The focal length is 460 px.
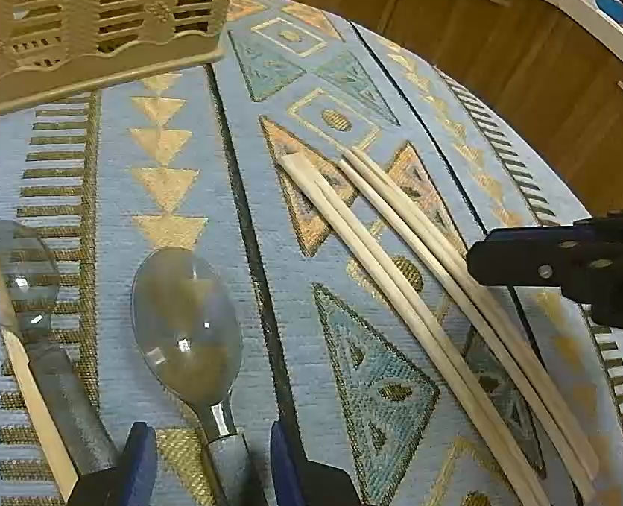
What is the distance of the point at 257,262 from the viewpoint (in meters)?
0.172

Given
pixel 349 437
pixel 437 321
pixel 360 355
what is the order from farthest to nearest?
pixel 437 321, pixel 360 355, pixel 349 437

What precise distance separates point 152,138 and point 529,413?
208mm

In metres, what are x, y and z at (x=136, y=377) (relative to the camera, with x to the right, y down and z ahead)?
(-0.053, 0.038, 0.129)

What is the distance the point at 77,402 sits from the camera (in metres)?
0.115

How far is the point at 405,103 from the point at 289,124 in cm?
10.4

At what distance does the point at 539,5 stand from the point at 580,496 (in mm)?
912

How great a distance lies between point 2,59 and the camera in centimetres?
15.9

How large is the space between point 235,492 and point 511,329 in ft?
0.493

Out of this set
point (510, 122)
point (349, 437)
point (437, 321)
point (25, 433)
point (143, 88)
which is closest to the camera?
point (25, 433)

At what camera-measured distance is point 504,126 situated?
1.131 feet

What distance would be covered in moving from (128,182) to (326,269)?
87 mm

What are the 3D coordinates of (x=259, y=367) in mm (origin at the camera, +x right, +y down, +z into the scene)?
(-17, 38, 146)

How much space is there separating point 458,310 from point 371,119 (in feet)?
0.421

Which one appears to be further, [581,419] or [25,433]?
[581,419]

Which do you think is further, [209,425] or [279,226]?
[279,226]

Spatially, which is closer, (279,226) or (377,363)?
(377,363)

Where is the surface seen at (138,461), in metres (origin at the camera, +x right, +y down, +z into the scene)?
(-0.040, 0.049, 0.093)

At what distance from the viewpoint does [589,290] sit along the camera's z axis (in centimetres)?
13.5

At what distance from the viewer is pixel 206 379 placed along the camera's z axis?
12.2 centimetres

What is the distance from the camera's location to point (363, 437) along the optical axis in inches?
5.69

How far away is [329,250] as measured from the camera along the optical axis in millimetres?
189

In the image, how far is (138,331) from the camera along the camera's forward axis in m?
0.128
